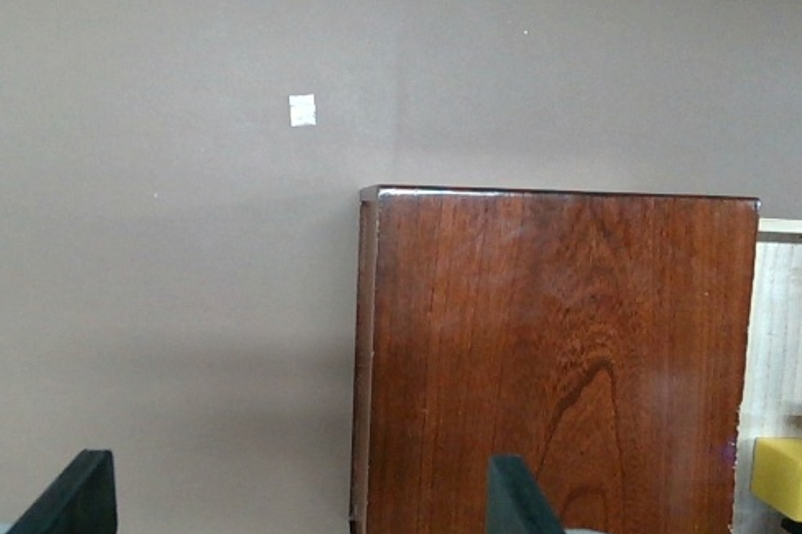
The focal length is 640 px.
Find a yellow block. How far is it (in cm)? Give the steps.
Pixel: (794, 469)
Edges: (795, 439), (795, 520)
Span in pixels = 520 − 439 = 81 px
Real span ≈ 6.5 cm
Depth = focal length × real span ÷ span in pixels = 640 × 6.5 ÷ 81 = 51.4 cm
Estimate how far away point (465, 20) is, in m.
0.618
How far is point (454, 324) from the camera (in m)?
0.429
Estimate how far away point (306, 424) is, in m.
0.649
